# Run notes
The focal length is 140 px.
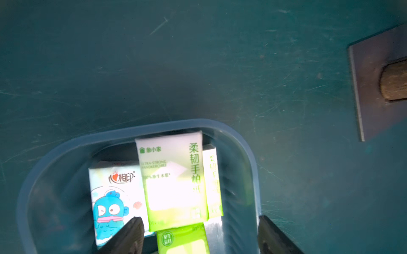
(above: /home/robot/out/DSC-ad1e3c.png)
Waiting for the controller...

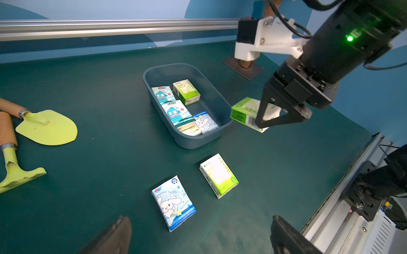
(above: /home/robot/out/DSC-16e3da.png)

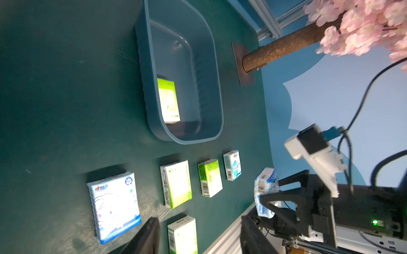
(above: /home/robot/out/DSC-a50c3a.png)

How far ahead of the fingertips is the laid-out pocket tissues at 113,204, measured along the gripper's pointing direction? 6.6 centimetres
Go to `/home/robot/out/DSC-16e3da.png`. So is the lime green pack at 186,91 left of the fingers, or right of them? Left
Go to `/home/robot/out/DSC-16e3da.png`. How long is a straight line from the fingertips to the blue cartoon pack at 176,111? 26.4 centimetres
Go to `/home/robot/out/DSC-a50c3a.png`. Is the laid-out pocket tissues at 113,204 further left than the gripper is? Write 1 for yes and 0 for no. 1
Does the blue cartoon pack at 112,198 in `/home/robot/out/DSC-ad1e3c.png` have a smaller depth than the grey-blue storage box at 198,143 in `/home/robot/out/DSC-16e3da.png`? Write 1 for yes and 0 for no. 1
